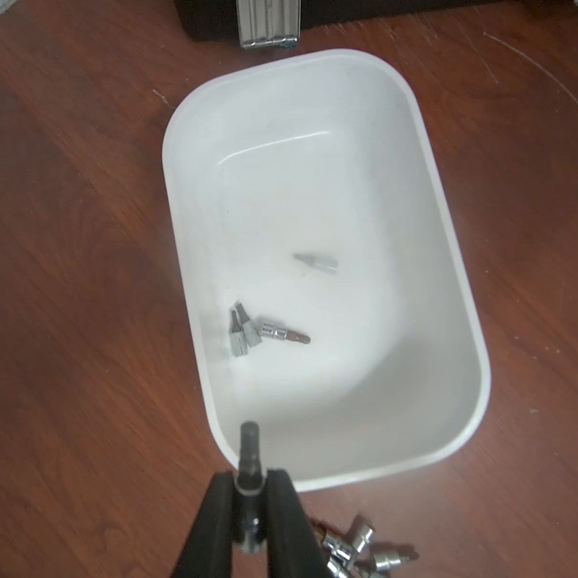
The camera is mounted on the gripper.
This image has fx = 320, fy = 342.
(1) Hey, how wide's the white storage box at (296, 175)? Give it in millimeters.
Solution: 182 mm
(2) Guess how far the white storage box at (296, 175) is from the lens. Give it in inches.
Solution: 10.7 in
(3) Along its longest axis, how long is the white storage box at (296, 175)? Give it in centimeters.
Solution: 26.5 cm
